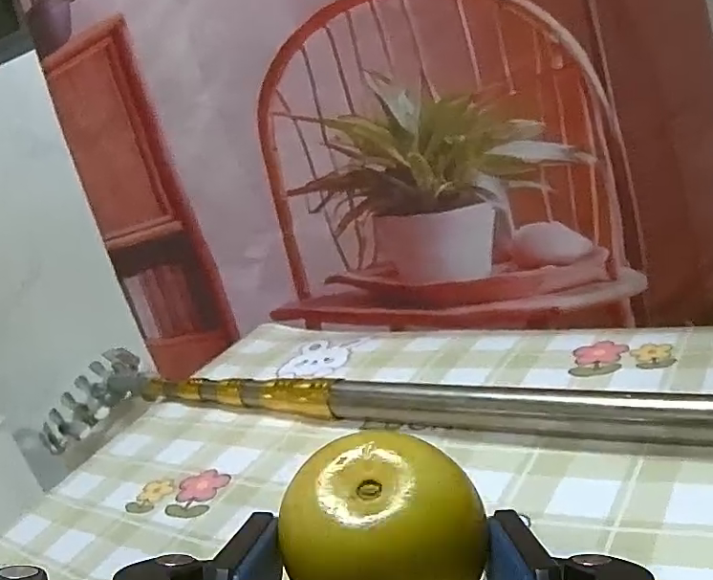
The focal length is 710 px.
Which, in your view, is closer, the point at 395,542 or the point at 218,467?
the point at 395,542

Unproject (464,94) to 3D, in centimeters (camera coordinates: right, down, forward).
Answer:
(10.9, -20.3, 71.7)

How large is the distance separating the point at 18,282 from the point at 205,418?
1.027 meters

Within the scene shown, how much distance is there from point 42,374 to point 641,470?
1.403 metres

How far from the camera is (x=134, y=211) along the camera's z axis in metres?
0.988

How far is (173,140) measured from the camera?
0.907 meters

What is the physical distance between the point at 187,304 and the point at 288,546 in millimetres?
916

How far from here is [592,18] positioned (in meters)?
0.624

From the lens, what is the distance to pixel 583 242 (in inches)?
28.64

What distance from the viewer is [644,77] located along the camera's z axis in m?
0.625

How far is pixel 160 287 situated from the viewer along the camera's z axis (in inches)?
40.37

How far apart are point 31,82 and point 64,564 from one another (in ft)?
3.877

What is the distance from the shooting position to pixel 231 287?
0.969 meters

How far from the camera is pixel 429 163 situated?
2.521ft

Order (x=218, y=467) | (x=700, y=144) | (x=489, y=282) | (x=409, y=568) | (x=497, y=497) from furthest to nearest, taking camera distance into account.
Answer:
1. (x=489, y=282)
2. (x=700, y=144)
3. (x=218, y=467)
4. (x=497, y=497)
5. (x=409, y=568)

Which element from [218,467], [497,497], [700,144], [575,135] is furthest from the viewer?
[575,135]

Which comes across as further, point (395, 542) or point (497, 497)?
point (497, 497)

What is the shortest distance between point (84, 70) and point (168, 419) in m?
0.563

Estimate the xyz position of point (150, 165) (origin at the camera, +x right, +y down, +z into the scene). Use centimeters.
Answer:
(-28.0, -17.3, 94.2)

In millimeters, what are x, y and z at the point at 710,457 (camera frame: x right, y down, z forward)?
(197, 89, 356)

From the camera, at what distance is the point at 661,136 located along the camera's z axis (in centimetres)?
64.3

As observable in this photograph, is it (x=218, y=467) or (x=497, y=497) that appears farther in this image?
(x=218, y=467)

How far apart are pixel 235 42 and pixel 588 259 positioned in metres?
0.472
